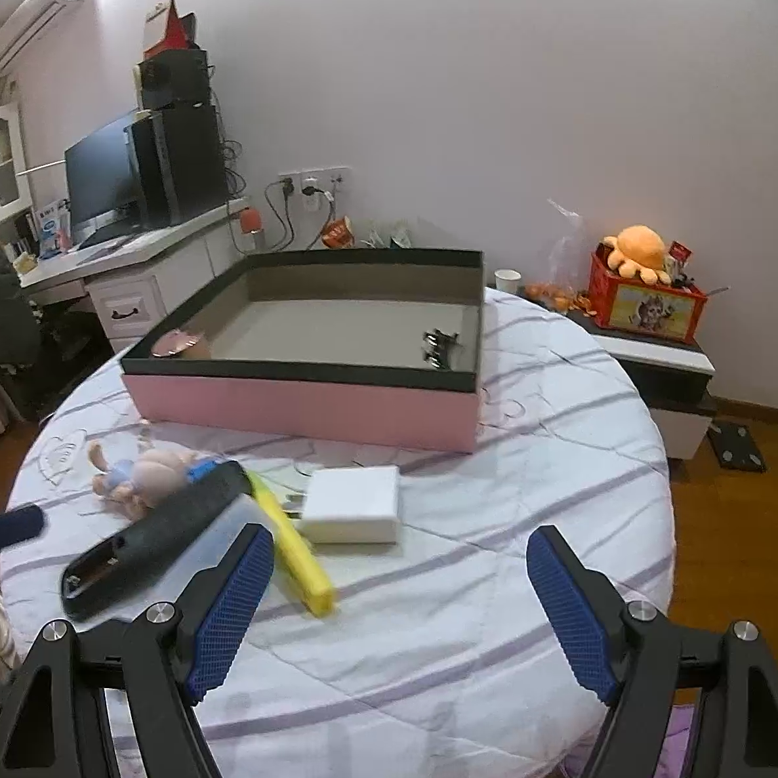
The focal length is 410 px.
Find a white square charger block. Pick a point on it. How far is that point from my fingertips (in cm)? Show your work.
Where the fingertips would meet: at (401, 538), depth: about 12.9 cm
White square charger block: at (348, 505), depth: about 20.5 cm
Forward = object depth - fingertip depth = 20.5 - 12.9 = 7.6 cm
Right of the fingertips: about -2.7 cm
Down from the fingertips: about 0.4 cm
Total distance = sqrt(forward^2 + right^2 + down^2) = sqrt(7.6^2 + (-2.7)^2 + 0.4^2) = 8.1 cm
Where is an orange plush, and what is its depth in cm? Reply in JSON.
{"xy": [636, 248], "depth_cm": 86.9}
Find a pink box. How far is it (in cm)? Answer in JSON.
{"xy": [319, 345], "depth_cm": 36.3}
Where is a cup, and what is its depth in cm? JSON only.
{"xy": [509, 280], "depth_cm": 106.6}
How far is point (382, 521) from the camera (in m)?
0.198
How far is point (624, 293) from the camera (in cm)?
92.7
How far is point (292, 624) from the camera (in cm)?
17.3
